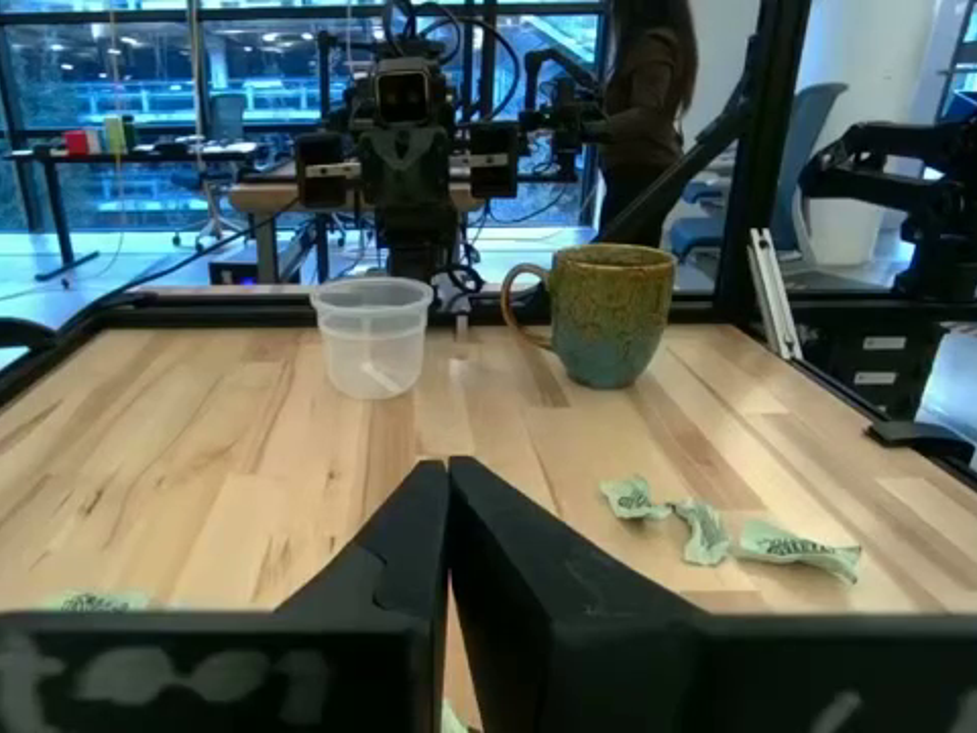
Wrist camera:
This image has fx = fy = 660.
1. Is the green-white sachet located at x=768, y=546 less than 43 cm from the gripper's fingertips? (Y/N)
Y
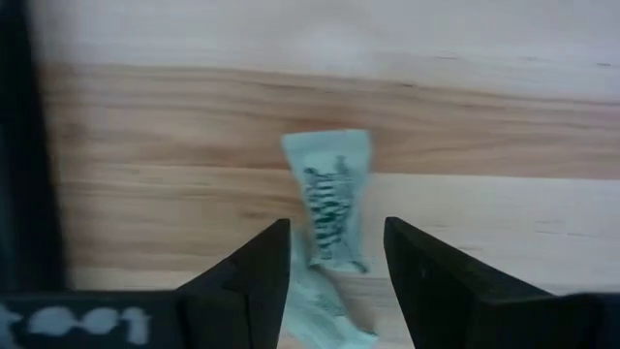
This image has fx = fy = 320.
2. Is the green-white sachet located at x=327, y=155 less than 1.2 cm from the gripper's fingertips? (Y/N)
N
